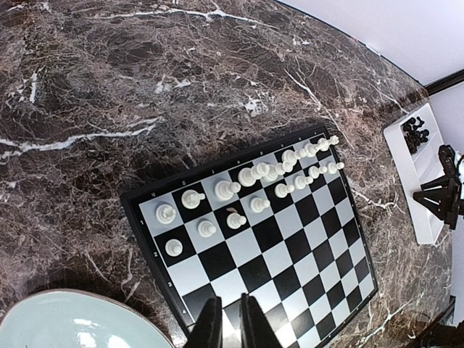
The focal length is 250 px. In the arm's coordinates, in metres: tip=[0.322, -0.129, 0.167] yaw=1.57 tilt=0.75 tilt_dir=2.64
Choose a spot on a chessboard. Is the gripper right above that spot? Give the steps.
Chessboard: at (259, 221)
Where the gripper would land: (169, 265)
Error right in the picture ≈ 0.096 m
Error up in the picture ≈ 0.042 m
Picture right, in the arm's axes = (cos(yaw), sin(yaw)) = (cos(1.57), sin(1.57)) = (0.001, 1.000)
Picture up, in the arm's axes = (-sin(yaw), cos(yaw)) = (-1.000, 0.001)
Move = error right · picture right + error up · picture up = 0.096 · (0.001, 1.000) + 0.042 · (-1.000, 0.001) = (-0.042, 0.096) m
Goal = tip + move = (0.322, -0.129) + (-0.042, 0.096) = (0.280, -0.033) m
Distance to move = √((-0.042)² + 0.096²) = 0.105 m
Lined up (within 0.02 m)? 0.105 ≥ 0.02, so no
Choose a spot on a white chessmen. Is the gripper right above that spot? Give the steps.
White chessmen: at (192, 199)
Where the gripper would land: (169, 265)
Error right in the picture ≈ 0.019 m
Error up in the picture ≈ 0.061 m
Picture right, in the arm's axes = (cos(yaw), sin(yaw)) = (cos(1.57), sin(1.57)) = (0.001, 1.000)
Picture up, in the arm's axes = (-sin(yaw), cos(yaw)) = (-1.000, 0.001)
Move = error right · picture right + error up · picture up = 0.019 · (0.001, 1.000) + 0.061 · (-1.000, 0.001) = (-0.061, 0.019) m
Goal = tip + move = (0.322, -0.129) + (-0.061, 0.019) = (0.261, -0.110) m
Distance to move = √((-0.061)² + 0.019²) = 0.064 m
Lined up (within 0.02 m)? 0.064 ≥ 0.02, so no
